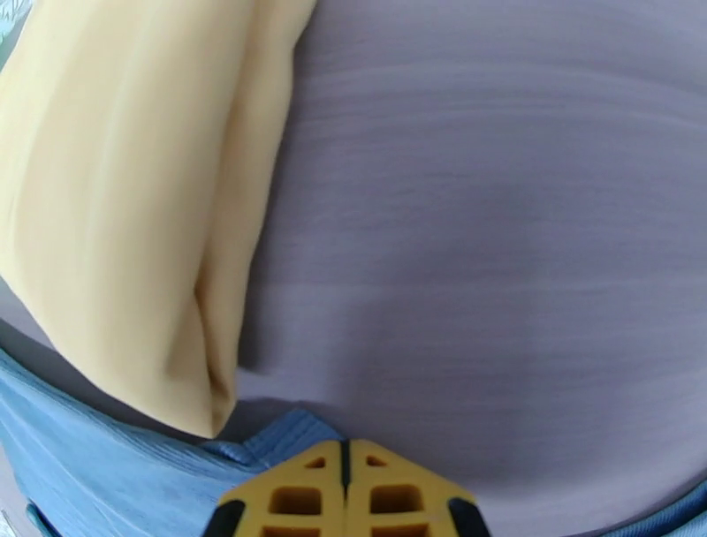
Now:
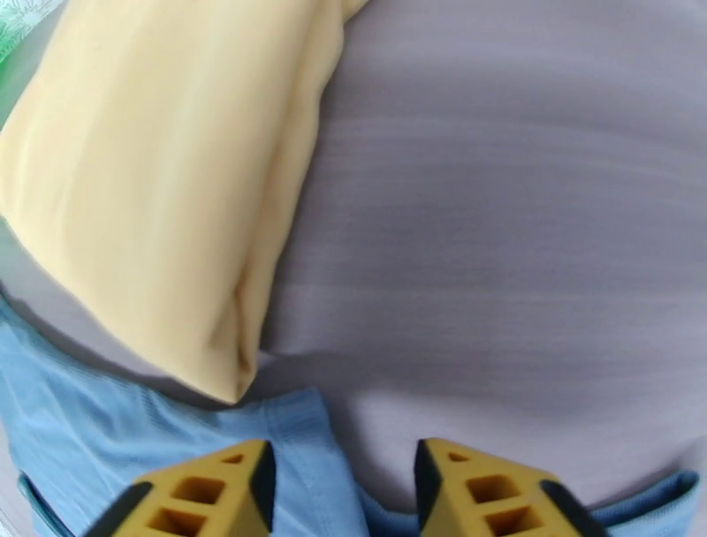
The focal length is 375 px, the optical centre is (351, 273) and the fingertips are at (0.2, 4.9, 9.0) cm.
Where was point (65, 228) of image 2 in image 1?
[17, 237]
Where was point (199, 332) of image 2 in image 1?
[151, 359]
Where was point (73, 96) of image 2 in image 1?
[27, 95]
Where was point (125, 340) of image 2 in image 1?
[81, 369]
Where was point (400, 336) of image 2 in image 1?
[416, 345]
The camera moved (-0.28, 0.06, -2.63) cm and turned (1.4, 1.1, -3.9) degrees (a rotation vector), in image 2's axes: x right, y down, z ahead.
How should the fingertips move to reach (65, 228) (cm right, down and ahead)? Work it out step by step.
Same point in image 1: (17, 237)
Lens distortion: too large to triangulate
Depth by eye ≈ 10.4 cm
Right of the camera ≈ -10.5 cm
Down from the camera ≈ -1.6 cm
Offset = (right, down, depth) - fingertips = (-10.5, -1.6, 10.4) - (0.2, 4.9, 9.0) = (-10.7, -6.5, 1.4) cm
Would closing now pinch that exact spot? no
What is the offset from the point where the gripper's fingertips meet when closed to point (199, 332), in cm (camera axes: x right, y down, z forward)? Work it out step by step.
Same point in image 1: (151, 359)
Lens distortion: too large to triangulate
Depth by eye ≈ 9.2 cm
Right of the camera ≈ -4.1 cm
Down from the camera ≈ 1.6 cm
Offset = (right, down, depth) - fingertips = (-4.1, 1.6, 9.2) - (0.2, 4.9, 9.0) = (-4.3, -3.3, 0.2) cm
Would closing now pinch that exact spot? no
